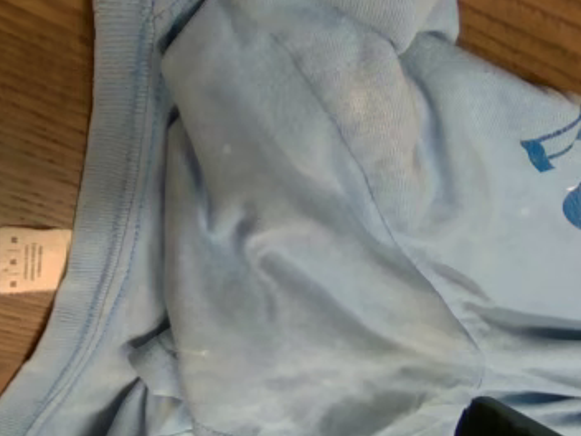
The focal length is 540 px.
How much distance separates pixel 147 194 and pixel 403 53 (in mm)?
92

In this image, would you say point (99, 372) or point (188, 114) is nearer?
point (188, 114)

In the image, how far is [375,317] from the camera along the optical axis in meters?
0.230

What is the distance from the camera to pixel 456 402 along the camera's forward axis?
0.957 feet

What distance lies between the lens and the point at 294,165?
0.175 metres

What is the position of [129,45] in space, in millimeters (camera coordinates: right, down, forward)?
(-46, -50, 149)

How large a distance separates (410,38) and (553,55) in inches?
3.03

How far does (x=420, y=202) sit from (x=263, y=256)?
0.063 meters

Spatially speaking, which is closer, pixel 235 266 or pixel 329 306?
pixel 235 266

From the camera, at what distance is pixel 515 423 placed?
8.5cm

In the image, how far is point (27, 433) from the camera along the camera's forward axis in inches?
8.45

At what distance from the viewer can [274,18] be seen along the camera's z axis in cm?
14.6

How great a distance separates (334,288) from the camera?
20.9 centimetres

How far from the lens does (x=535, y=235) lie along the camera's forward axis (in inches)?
10.00

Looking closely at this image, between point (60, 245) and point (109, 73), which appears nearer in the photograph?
point (109, 73)

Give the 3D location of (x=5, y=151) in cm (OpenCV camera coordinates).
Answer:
(-8.7, -2.1, 15.3)

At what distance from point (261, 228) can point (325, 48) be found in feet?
0.190

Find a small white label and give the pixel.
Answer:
(22, 263)
